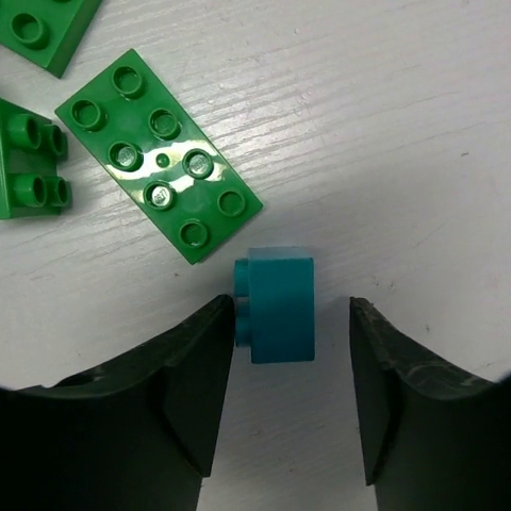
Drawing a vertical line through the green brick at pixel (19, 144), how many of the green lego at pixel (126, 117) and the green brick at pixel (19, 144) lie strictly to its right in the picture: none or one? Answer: one
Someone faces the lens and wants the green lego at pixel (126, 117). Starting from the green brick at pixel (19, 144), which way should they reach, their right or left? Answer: left
